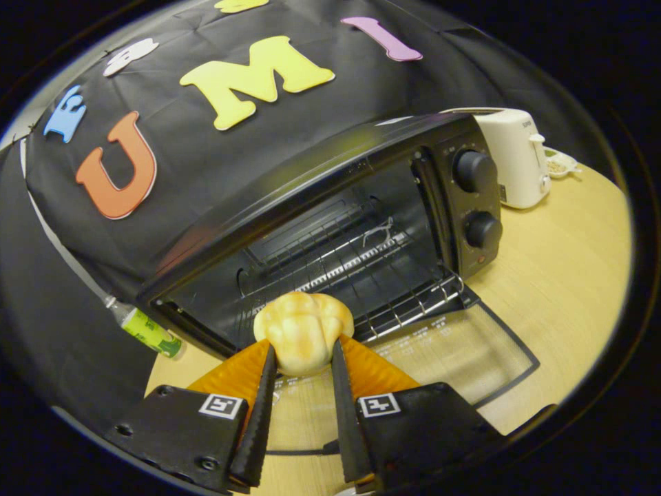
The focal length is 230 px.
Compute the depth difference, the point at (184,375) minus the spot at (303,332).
16.8 centimetres
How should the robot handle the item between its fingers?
Grip it gently so that it isn't squashed or dropped.
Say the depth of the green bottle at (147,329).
29.4 centimetres
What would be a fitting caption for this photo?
A robotic gripper holds a bread-like roll in front of an open black toaster oven.
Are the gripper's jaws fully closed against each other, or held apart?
Held apart, partly open
